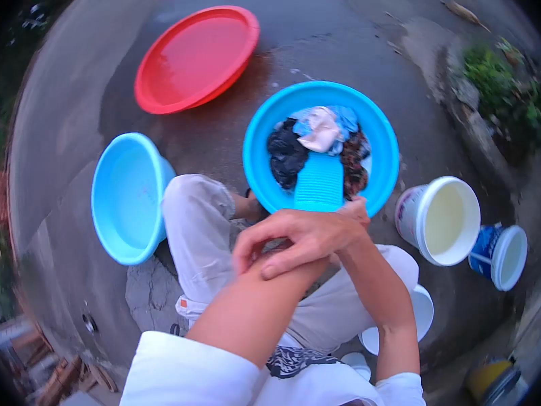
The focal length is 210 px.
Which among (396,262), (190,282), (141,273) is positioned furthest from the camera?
(141,273)

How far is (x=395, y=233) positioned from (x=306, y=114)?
56.3cm

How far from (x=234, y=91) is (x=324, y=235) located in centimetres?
84.8

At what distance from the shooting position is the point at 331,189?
64.8 centimetres

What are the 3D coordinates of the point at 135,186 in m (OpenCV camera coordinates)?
(-0.609, -0.075, 0.796)

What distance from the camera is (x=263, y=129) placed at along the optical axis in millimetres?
672

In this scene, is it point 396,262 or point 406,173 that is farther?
point 406,173

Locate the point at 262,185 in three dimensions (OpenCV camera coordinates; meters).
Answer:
(-0.026, -0.055, 0.656)

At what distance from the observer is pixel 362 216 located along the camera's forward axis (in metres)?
0.425

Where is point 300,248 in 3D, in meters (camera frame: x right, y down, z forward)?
(0.030, 0.046, 0.204)

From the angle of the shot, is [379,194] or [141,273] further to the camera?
[141,273]

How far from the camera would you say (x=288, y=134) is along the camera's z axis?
692mm

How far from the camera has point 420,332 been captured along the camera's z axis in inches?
17.54

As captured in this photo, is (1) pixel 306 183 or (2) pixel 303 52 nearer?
(1) pixel 306 183

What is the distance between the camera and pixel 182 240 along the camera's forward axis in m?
0.380

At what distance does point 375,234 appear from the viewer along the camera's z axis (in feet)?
2.387

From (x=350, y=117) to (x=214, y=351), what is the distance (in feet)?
2.377

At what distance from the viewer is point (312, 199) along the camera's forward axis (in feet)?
2.114

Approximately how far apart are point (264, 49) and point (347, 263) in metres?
0.938

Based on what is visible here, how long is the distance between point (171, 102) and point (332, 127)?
0.631 m

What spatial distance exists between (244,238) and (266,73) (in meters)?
0.834

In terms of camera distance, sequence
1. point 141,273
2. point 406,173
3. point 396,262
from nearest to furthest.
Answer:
point 396,262 < point 406,173 < point 141,273

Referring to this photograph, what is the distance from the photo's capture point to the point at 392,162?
563 millimetres
